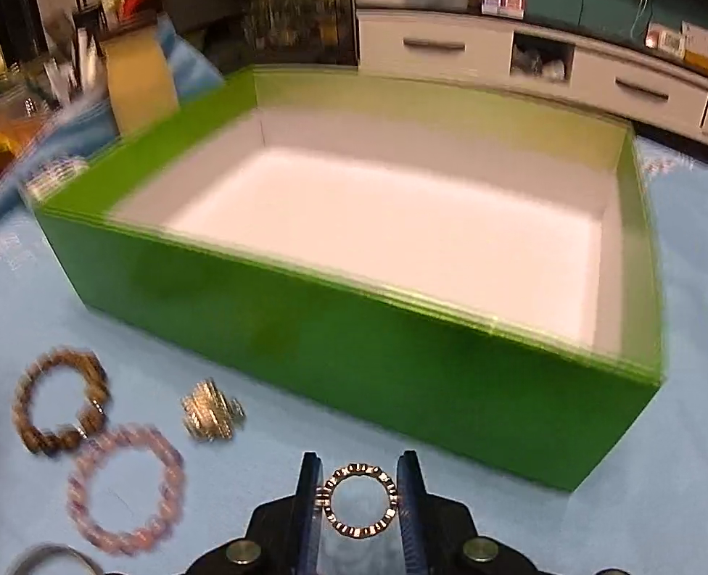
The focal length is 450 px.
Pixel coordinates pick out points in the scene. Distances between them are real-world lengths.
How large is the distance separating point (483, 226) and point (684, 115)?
5.840 feet

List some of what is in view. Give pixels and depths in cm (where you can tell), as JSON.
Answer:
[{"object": "brown bead bracelet", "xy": [62, 402]}, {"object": "pink bead bracelet", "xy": [126, 490]}, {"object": "gold clip", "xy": [212, 412], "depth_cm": 16.3}, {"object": "green box", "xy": [370, 351], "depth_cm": 13.4}, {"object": "small sparkly metal ring bracelet", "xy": [349, 527]}]

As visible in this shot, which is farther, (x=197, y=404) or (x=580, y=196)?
(x=580, y=196)

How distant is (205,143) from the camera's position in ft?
0.967

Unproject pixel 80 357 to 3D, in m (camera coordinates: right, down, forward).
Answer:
(-0.140, 0.031, 0.195)

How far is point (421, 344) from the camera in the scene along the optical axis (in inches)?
4.78

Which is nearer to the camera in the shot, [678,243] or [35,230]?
[678,243]

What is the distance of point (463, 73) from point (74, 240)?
67.53 inches

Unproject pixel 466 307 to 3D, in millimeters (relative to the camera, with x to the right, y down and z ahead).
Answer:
(54, 9, 210)

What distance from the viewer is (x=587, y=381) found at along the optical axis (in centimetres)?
10.1

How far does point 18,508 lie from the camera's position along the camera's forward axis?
0.138 meters

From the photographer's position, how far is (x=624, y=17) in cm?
140.8

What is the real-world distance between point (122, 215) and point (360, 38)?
166.2cm

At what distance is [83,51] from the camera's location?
382mm

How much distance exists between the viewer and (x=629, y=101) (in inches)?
55.49

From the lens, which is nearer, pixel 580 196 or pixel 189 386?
pixel 189 386

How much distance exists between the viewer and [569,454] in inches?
4.86

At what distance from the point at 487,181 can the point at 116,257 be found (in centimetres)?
23.3
